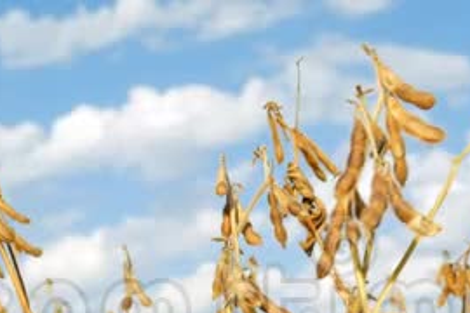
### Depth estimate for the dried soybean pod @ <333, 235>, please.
94 cm

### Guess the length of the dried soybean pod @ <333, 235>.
5 cm

